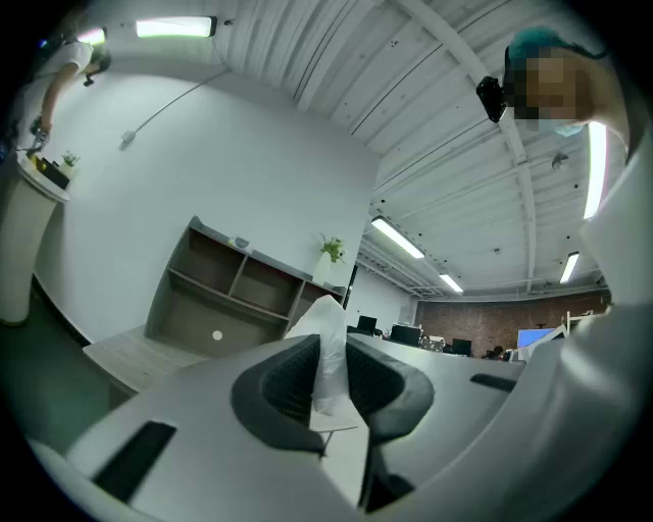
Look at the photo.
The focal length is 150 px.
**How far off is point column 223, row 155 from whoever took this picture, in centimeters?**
73.5cm

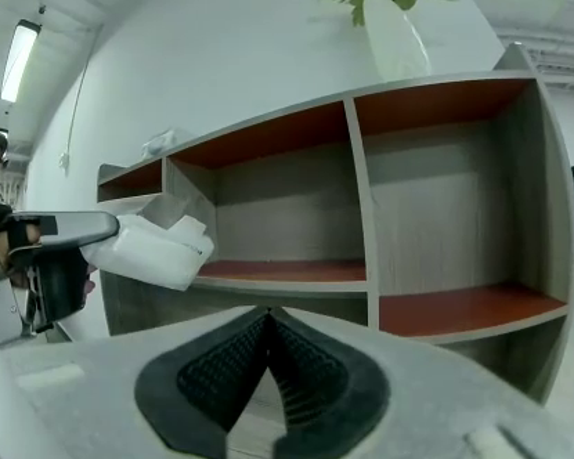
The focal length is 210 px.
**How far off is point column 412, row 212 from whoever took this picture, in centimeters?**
29.9cm

